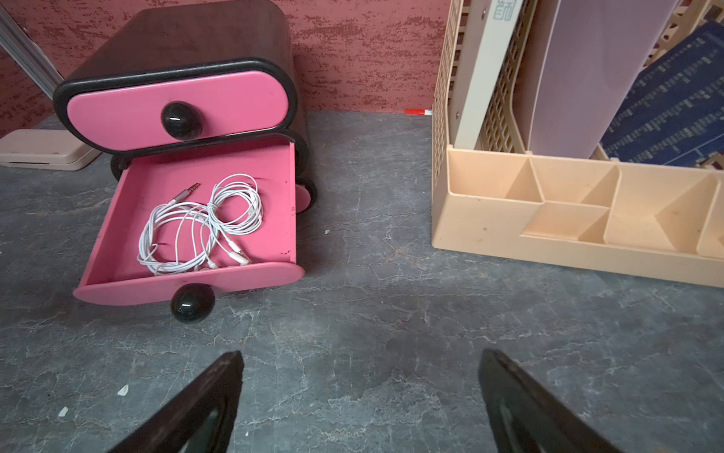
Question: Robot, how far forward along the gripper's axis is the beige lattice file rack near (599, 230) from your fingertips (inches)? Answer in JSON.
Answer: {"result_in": 6.6}

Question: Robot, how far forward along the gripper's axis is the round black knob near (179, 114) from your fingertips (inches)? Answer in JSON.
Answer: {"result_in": 6.3}

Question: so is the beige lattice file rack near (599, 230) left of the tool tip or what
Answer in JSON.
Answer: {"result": false}

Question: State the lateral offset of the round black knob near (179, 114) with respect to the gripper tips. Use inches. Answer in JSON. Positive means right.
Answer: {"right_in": -5.8}

